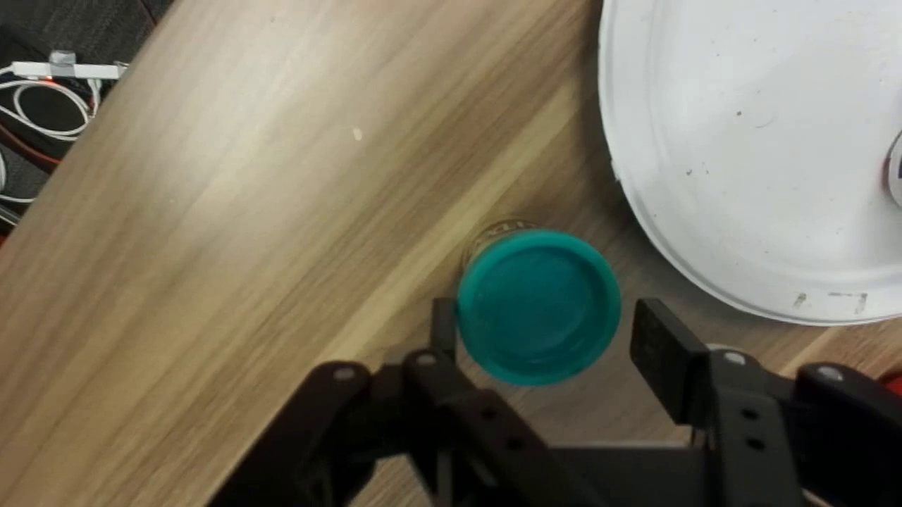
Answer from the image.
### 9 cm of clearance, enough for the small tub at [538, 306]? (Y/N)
Y

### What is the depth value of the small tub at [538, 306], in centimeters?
Approximately 16.2 cm

